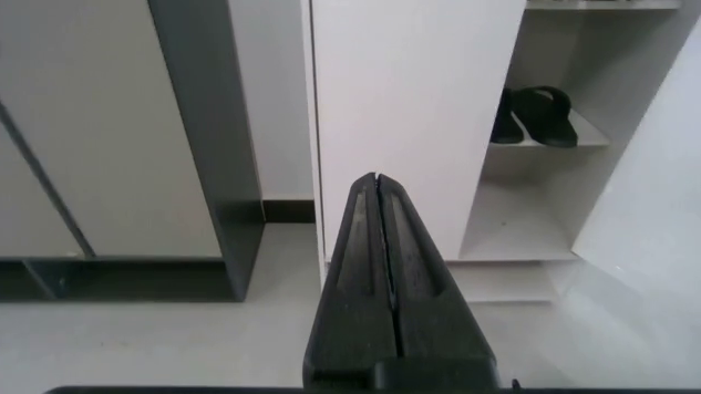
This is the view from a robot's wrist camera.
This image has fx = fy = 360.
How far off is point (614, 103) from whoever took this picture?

0.603 metres

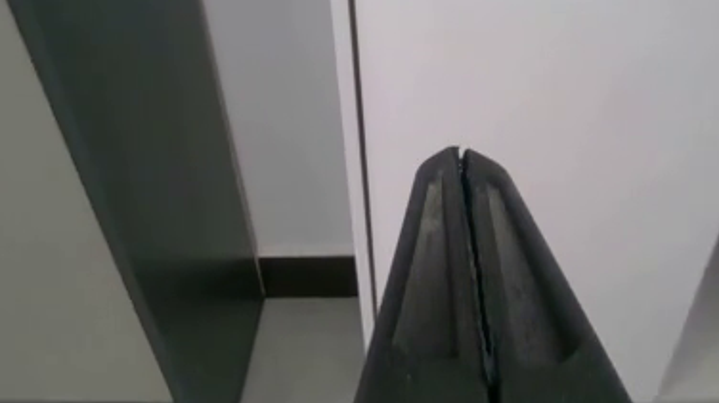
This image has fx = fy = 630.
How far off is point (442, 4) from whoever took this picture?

0.345 metres

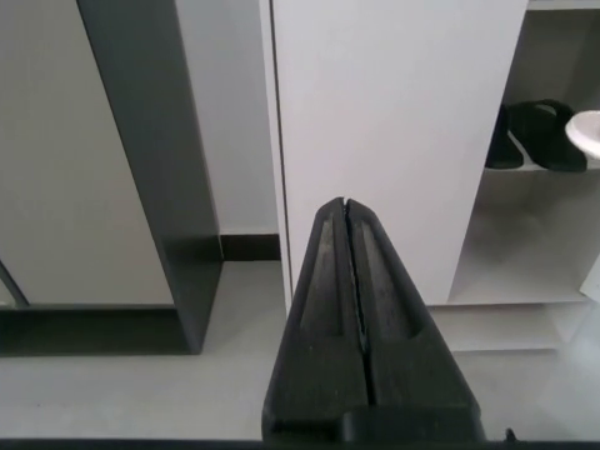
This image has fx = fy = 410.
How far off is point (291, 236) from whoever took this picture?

0.575 metres

